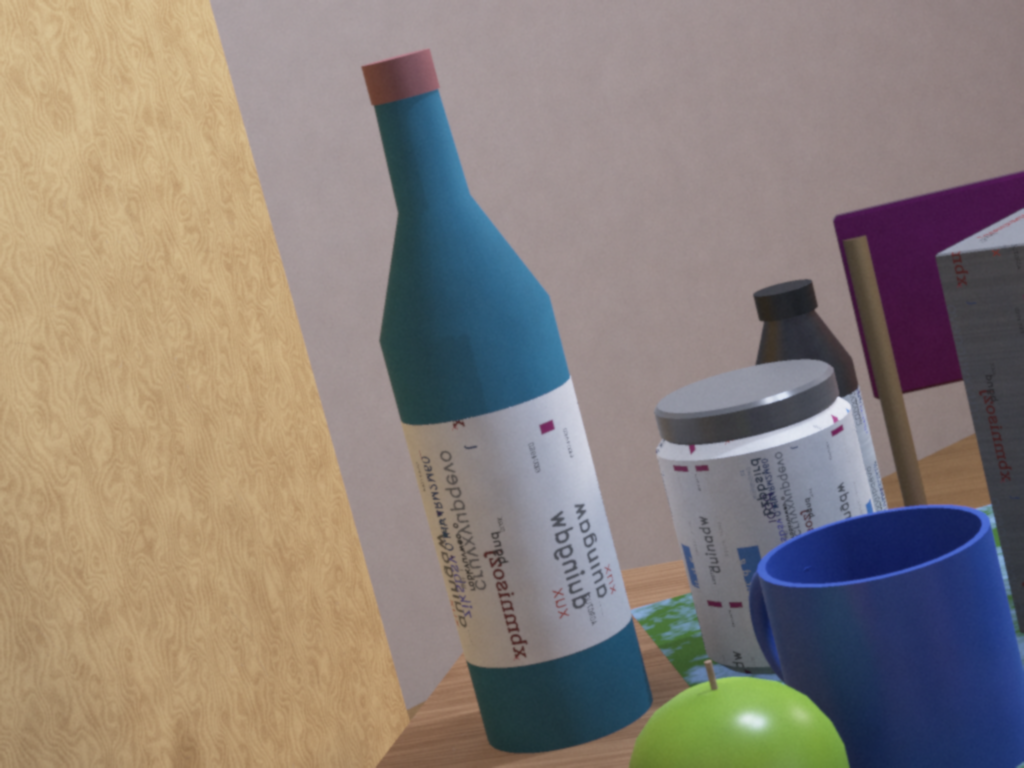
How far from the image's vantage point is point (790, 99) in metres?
4.642

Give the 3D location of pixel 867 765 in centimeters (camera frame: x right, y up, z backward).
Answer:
(12.9, -13.9, -82.2)

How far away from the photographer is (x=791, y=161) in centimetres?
464.2

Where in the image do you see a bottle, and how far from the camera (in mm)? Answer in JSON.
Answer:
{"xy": [498, 447], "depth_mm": 945}

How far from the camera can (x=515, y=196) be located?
4.225m

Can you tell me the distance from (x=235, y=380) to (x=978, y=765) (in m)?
0.475

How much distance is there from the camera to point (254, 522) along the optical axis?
3.733ft

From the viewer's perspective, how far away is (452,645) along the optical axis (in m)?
4.133

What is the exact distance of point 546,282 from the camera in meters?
4.266

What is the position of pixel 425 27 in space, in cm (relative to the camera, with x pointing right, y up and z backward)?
(-15.7, 64.8, -410.7)

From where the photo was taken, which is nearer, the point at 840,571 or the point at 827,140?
the point at 840,571

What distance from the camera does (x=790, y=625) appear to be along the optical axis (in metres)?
0.828

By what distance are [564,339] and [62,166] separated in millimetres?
3289

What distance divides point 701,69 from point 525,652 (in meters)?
3.633

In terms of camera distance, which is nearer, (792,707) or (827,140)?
(792,707)

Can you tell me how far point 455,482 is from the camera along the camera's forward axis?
95.3 cm

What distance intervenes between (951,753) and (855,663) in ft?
0.157

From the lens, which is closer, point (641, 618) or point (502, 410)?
point (502, 410)
